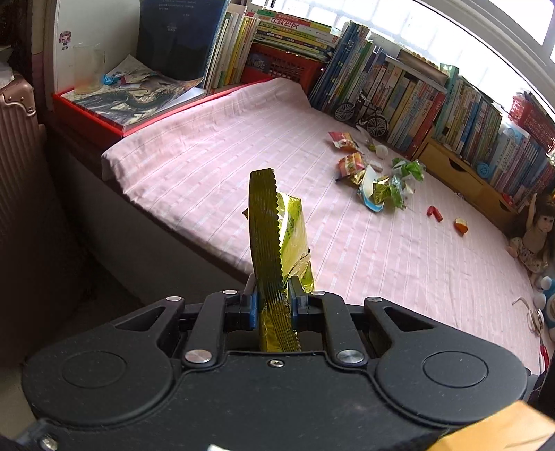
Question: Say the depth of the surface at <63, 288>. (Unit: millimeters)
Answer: 569

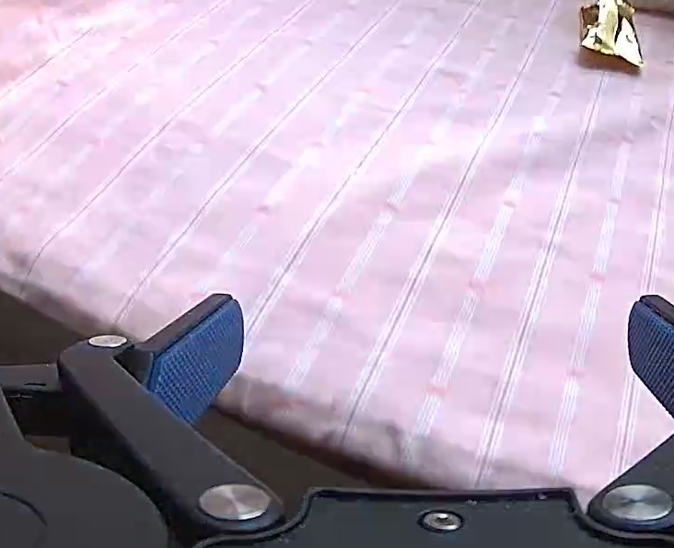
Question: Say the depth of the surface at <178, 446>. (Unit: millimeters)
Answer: 77

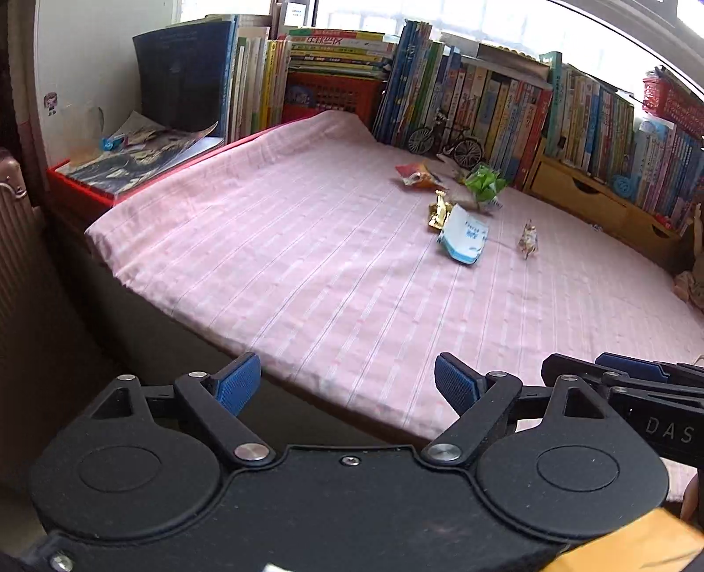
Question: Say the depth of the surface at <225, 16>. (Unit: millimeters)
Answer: 380

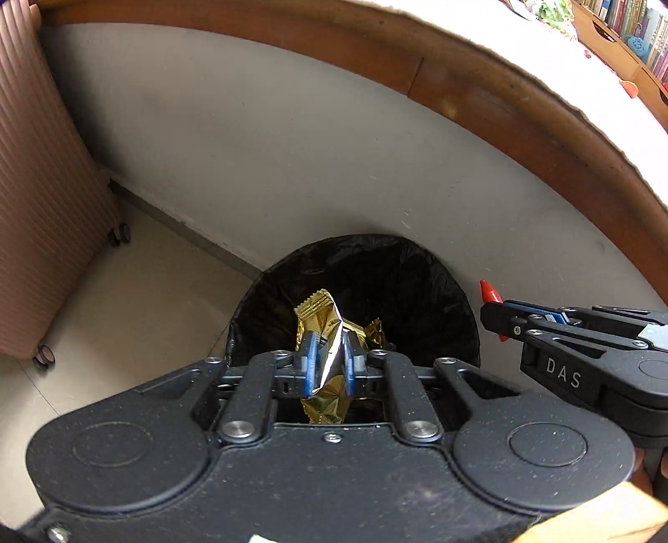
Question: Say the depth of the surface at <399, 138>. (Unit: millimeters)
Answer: 261

